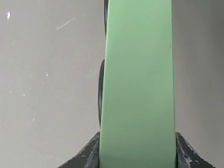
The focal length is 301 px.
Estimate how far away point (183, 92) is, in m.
0.22
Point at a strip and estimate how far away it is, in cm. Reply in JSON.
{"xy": [140, 27], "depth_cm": 12.5}
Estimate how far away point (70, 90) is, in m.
0.26
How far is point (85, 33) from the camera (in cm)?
25.3
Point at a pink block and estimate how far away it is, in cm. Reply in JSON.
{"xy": [138, 95], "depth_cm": 11.5}
